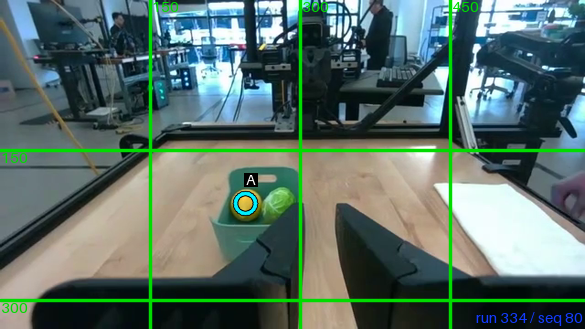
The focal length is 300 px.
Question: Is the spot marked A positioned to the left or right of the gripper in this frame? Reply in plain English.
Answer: From what I can see, left.

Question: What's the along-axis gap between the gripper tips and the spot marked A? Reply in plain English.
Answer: About 25.2 centimeters, forward only.

